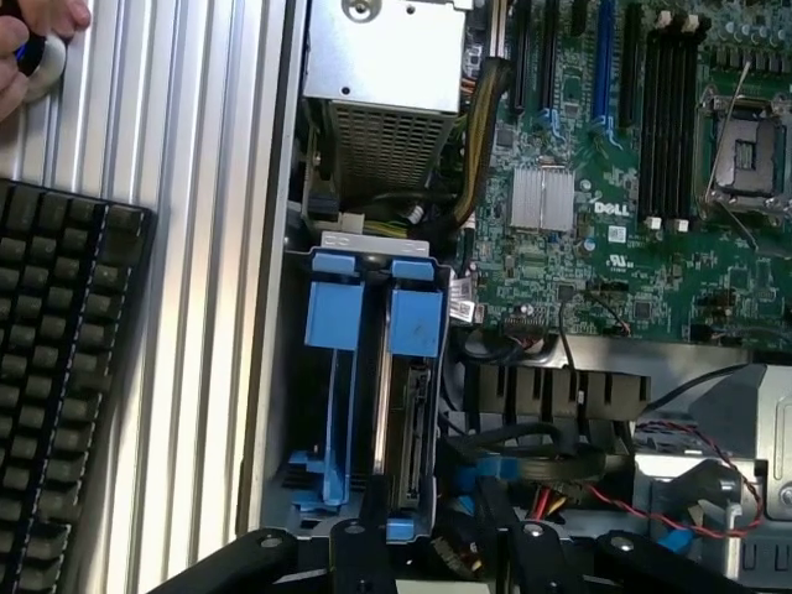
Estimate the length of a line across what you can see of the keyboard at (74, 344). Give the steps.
True size ≈ 21.3 cm
Edges: (74, 194), (74, 526)
Apparent size = 526 - 194 = 332 px
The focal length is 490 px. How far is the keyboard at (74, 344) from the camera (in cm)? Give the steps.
Distance from the camera = focal length × true size / apparent size = 490 × 21.3 / 332 = 31.4 cm
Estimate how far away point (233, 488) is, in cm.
34.7
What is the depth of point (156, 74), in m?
0.35
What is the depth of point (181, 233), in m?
0.35
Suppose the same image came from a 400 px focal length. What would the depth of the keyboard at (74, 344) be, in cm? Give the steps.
Distance from the camera = focal length × true size / apparent size = 400 × 21.3 / 332 = 25.7 cm
